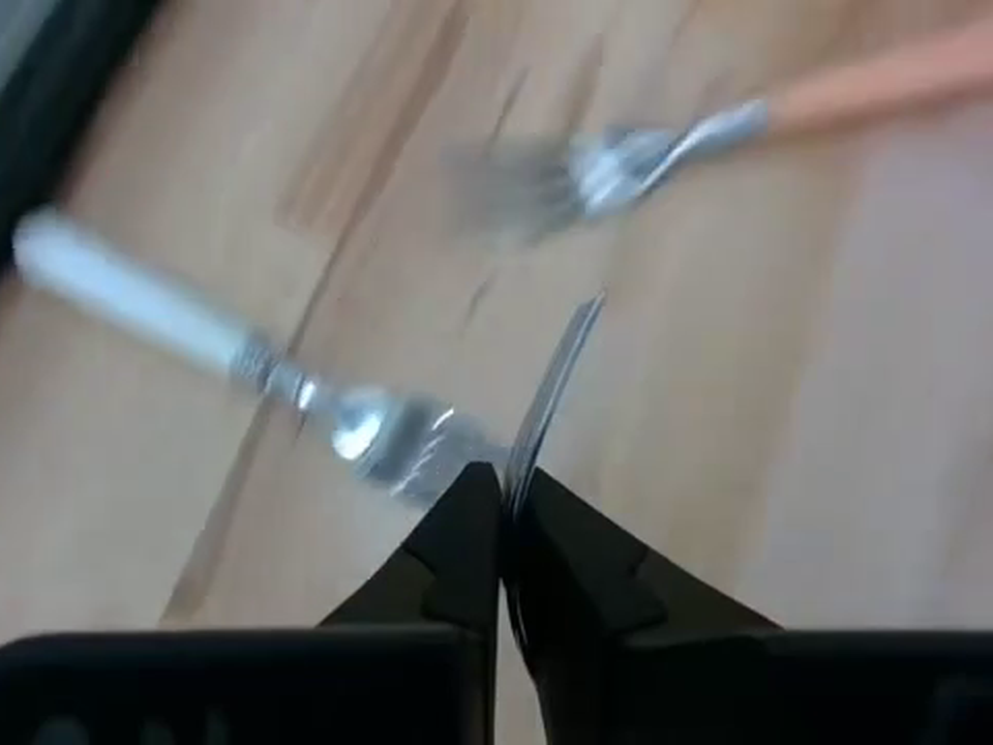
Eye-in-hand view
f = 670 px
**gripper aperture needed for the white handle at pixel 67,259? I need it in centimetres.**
1.8 centimetres

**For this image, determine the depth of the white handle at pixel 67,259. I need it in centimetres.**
19.6 centimetres

